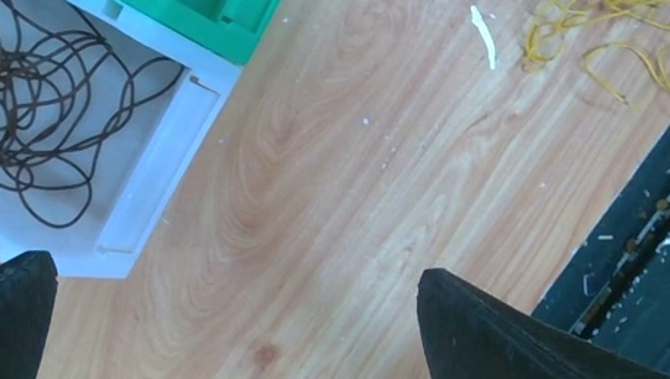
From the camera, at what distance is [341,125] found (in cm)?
33.9

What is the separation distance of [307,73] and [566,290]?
0.636 ft

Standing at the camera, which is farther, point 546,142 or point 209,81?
point 546,142

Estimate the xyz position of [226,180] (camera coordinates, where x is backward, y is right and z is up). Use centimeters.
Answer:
(-33.6, -5.9, 0.5)

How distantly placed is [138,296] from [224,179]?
0.083 meters

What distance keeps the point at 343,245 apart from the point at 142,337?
0.125 m

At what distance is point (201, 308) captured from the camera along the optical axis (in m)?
0.349

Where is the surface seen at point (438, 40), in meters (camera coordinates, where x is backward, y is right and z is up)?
(-0.337, 0.051, 0.077)

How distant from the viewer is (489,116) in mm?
349

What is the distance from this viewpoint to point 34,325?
0.129 meters

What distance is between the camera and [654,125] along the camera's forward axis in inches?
14.27

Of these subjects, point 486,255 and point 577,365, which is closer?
point 577,365

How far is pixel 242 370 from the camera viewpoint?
360mm

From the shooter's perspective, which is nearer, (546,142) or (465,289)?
(465,289)

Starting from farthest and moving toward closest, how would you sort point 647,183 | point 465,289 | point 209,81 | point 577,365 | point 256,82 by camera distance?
point 647,183, point 256,82, point 209,81, point 465,289, point 577,365

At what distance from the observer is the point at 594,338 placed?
1.271ft

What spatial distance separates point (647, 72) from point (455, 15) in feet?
0.348

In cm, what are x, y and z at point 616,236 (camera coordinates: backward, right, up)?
(-38.1, 15.5, -2.6)

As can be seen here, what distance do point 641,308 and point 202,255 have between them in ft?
0.820

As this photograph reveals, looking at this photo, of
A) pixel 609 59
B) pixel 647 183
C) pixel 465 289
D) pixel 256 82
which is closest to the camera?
pixel 465 289

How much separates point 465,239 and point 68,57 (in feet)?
0.757

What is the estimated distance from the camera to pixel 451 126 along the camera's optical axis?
1.139 ft

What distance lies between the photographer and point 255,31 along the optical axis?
0.946ft
